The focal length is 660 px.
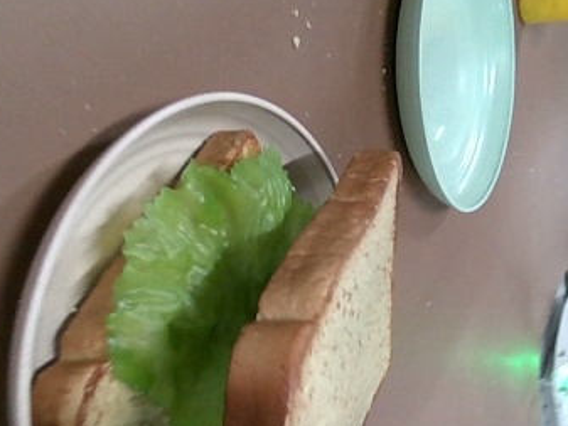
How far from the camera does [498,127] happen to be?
549mm

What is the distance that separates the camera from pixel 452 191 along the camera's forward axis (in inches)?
19.18

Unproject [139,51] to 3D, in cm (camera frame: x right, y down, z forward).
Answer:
(-5.3, -5.8, 25.0)

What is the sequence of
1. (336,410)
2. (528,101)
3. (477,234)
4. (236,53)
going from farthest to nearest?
(528,101) > (477,234) > (236,53) > (336,410)

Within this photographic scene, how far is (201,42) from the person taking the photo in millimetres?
278

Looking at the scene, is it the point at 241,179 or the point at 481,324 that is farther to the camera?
the point at 481,324

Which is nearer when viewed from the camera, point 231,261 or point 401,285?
point 231,261

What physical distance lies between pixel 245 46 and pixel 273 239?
0.10 metres

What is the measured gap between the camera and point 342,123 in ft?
1.23

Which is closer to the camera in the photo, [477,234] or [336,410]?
[336,410]

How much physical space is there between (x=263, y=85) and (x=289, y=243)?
0.292 feet

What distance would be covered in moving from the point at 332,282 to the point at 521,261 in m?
0.59

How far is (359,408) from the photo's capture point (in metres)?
0.24

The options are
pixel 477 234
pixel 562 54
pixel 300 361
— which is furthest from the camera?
pixel 562 54

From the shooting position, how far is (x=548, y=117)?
0.79 m

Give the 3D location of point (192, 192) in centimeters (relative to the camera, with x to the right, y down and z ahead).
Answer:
(-3.3, -0.7, 24.2)

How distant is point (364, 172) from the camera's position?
0.830 ft

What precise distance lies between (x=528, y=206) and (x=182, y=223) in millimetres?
592

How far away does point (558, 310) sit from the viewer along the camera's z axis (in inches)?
36.80

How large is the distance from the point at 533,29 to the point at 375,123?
38.6 centimetres

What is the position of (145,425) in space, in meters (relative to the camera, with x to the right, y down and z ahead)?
(-0.049, 0.075, 0.225)

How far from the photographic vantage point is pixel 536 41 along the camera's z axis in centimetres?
72.0
